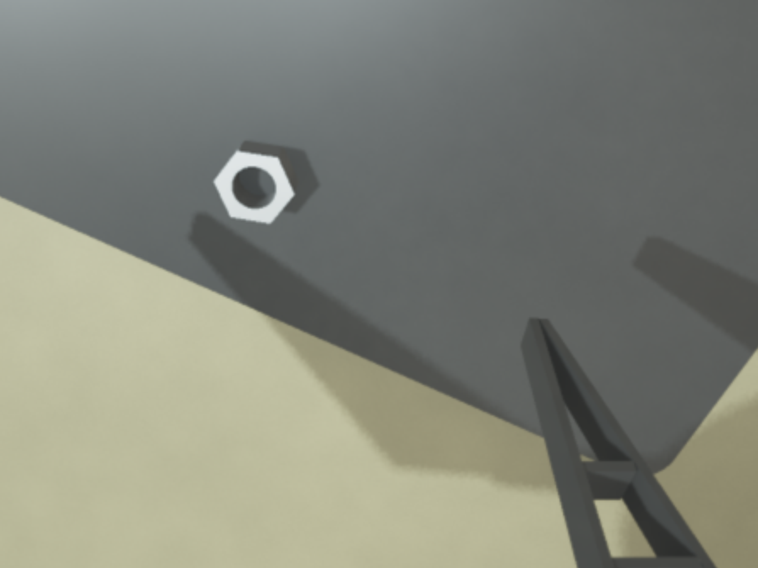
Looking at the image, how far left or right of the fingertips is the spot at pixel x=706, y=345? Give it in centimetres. Right: 11.1 centimetres.
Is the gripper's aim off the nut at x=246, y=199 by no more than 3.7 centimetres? Yes.
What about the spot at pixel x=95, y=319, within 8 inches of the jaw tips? Yes.
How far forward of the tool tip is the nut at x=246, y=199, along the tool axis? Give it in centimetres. Approximately 5.1 centimetres.
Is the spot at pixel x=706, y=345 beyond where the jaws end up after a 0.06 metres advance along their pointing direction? No.
